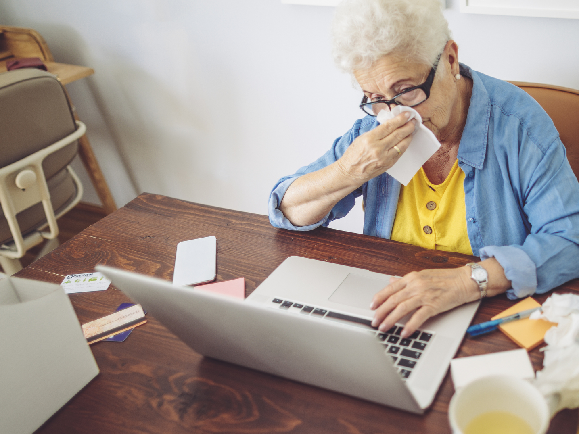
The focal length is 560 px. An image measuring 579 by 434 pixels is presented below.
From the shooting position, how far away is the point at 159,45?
8.49ft

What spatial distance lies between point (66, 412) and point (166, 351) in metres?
0.18

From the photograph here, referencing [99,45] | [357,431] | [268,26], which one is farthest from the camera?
[99,45]

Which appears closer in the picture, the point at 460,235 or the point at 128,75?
the point at 460,235

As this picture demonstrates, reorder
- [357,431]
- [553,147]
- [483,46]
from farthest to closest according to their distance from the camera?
[483,46] → [553,147] → [357,431]

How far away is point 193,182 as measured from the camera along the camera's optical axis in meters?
2.98

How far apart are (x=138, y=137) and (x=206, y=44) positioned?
31.8 inches

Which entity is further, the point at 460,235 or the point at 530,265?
the point at 460,235

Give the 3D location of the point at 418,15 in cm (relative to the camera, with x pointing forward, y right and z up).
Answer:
(116, 27, 42)

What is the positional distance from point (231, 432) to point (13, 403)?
0.34 metres

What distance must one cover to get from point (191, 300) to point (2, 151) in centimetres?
150

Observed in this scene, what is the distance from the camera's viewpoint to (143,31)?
8.49 feet

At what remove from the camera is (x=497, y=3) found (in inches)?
65.8

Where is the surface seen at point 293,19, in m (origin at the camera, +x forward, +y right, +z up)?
(2.14, 0.02, 0.75)

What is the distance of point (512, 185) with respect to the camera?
4.03 ft

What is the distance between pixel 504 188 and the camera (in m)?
1.24

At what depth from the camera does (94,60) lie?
2863 mm

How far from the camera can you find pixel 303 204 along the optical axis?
1.30 metres

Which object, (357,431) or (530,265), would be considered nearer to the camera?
(357,431)

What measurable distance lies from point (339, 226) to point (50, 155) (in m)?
1.24

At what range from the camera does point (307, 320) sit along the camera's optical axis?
0.70 m

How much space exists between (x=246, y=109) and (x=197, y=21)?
406mm

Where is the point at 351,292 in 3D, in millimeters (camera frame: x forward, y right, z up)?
(1068, 121, -146)
